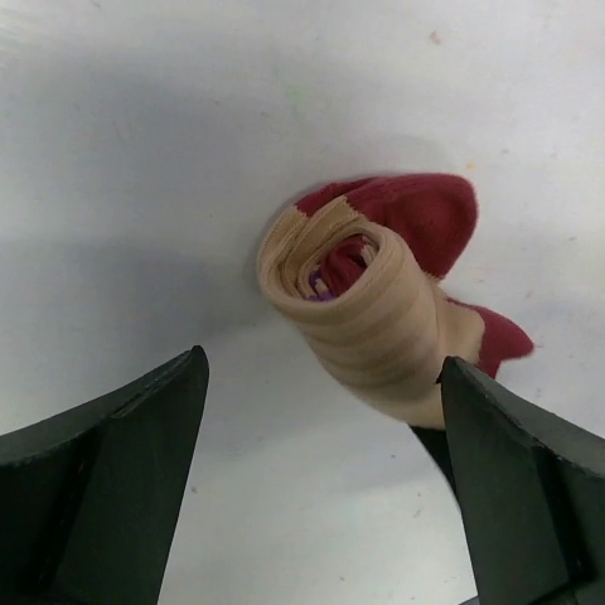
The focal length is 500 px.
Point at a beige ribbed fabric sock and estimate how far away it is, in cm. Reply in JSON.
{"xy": [386, 334], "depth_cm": 15.7}
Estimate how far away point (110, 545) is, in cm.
8.9
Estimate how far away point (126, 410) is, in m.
0.096
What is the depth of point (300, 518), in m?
0.248
